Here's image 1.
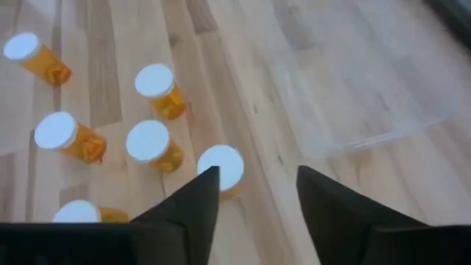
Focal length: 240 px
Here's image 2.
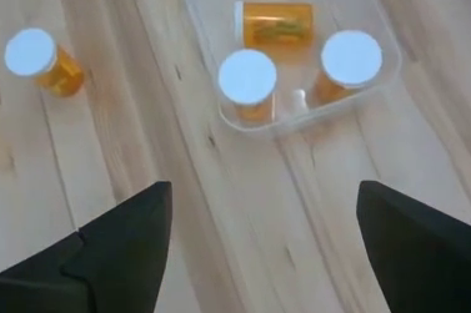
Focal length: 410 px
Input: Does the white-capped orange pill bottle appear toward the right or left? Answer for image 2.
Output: Right
